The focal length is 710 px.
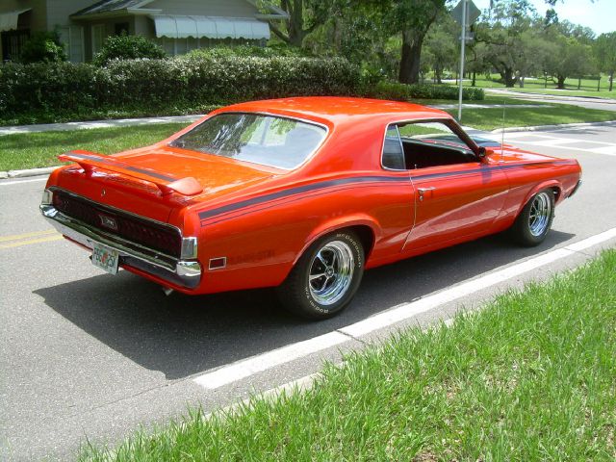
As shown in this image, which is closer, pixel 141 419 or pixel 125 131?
pixel 141 419

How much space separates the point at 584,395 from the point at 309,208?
200 cm

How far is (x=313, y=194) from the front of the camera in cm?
471

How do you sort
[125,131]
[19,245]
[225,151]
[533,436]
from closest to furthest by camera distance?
[533,436] < [225,151] < [19,245] < [125,131]

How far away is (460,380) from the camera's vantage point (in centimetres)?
374

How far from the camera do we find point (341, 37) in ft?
105

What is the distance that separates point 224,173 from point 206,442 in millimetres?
2150

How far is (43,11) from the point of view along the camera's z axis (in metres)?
26.8

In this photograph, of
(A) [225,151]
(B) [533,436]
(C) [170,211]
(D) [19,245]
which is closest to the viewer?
(B) [533,436]

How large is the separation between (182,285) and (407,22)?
78.6ft

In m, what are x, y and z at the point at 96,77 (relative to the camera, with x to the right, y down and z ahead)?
(-5.20, -3.78, 17.39)

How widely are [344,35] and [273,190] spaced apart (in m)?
29.7

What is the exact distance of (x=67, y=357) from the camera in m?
4.26

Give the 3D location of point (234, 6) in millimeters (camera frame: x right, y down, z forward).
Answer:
(-3032, -9255, 29078)

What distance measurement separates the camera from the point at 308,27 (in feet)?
110

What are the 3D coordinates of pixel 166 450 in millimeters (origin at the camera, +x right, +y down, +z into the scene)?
(-598, 927, 2977)

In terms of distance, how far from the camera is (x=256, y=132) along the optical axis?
5.41m

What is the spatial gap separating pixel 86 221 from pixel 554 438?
3355 millimetres

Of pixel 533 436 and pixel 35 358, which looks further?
pixel 35 358

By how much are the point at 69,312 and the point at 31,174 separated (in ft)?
20.2

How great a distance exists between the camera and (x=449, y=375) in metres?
3.80

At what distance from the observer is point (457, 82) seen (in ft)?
224
